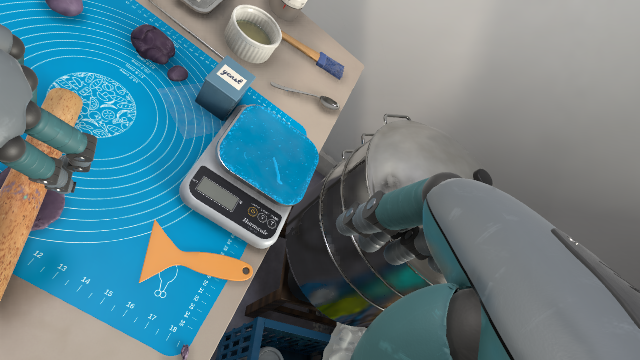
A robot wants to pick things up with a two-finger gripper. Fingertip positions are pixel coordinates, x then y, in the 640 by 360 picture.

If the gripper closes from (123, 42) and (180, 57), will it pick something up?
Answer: Yes

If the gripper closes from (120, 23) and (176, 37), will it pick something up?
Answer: No

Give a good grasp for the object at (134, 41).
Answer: [[128, 31], [173, 64]]

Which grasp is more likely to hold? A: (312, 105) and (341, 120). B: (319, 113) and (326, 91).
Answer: B

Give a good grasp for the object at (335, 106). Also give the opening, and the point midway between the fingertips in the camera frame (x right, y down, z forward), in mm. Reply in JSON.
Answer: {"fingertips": [[310, 94], [345, 112]], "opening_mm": 78, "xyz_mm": [16, -142, 734]}

